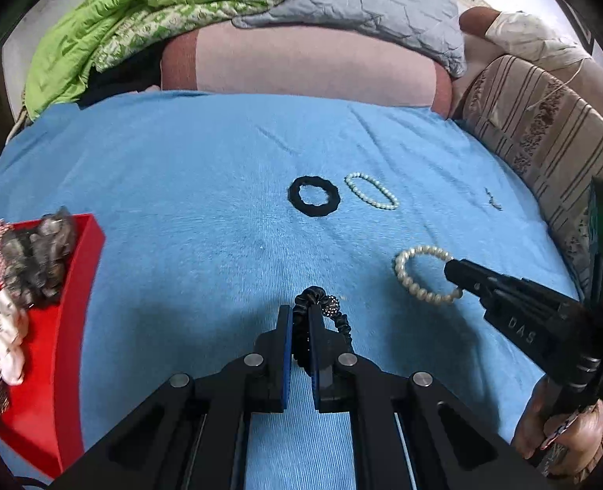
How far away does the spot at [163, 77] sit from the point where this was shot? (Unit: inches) 16.0
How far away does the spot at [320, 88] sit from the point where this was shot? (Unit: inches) 18.9
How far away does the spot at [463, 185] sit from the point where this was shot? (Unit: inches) 13.3
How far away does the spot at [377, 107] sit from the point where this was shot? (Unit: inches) 19.0
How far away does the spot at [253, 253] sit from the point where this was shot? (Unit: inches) 8.0
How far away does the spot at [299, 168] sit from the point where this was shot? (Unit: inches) 11.2
